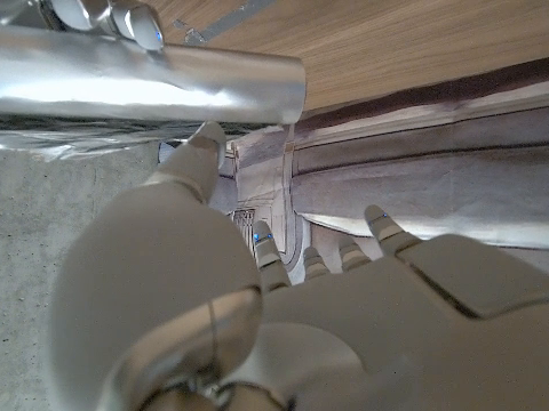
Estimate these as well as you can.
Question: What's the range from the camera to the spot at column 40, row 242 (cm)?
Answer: 69.6

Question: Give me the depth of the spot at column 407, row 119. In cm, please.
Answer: 42.5

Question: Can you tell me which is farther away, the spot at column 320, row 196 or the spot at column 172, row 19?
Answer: spot at column 320, row 196

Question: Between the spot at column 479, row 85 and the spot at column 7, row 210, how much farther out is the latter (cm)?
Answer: 26.3

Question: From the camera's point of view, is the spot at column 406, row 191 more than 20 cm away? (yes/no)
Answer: yes

